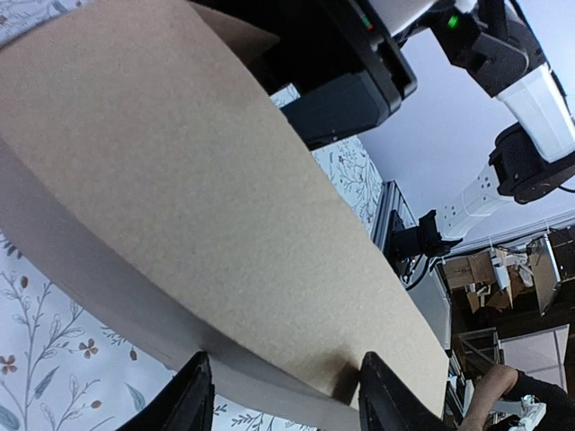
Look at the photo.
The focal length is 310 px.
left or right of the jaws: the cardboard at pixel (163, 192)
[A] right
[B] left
B
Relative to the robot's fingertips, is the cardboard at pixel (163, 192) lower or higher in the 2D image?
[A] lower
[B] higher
B
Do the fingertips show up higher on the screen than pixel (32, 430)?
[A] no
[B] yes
B
